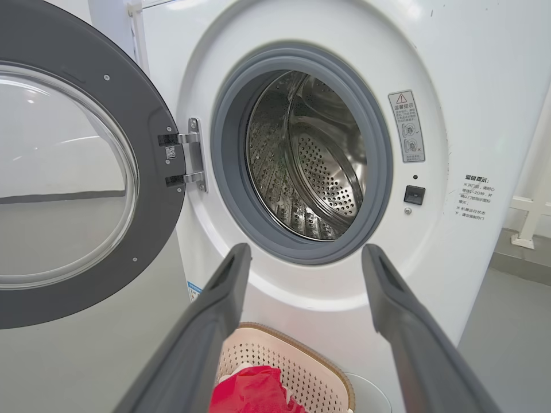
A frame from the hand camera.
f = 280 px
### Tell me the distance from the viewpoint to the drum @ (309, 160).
0.842 meters

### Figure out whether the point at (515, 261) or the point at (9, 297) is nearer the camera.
The point at (9, 297)

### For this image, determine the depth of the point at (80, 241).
0.463 meters

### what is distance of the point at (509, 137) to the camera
0.254 meters

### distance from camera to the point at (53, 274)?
0.451 meters

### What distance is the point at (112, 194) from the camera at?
0.474 meters

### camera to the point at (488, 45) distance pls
0.248 meters

